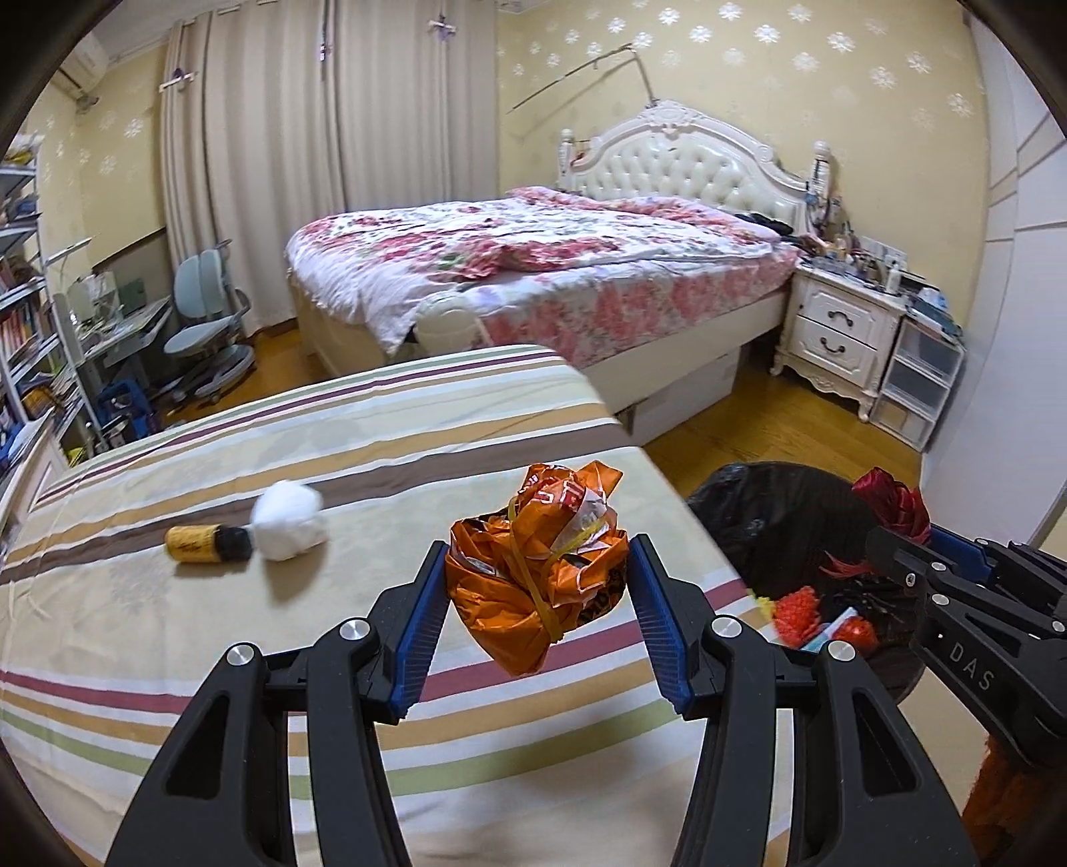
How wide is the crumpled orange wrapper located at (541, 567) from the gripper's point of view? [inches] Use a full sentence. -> Width-wise, the crumpled orange wrapper located at (541, 567) comes in at 1.9 inches.
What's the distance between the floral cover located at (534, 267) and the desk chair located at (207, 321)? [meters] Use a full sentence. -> The 3D distance between the floral cover located at (534, 267) and the desk chair located at (207, 321) comes to 2.160 meters.
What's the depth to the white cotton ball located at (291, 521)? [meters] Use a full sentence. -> The z-distance from the camera to the white cotton ball located at (291, 521) is 0.183 meters.
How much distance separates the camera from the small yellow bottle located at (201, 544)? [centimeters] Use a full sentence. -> The small yellow bottle located at (201, 544) is at a depth of 18.0 centimeters.
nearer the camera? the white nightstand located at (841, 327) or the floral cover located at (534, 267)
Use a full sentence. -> Looking at the white nightstand located at (841, 327) and the floral cover located at (534, 267), the camera sits closer to the floral cover.
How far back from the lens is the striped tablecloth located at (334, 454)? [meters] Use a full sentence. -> Looking through the camera, the striped tablecloth located at (334, 454) is about 0.278 meters away.
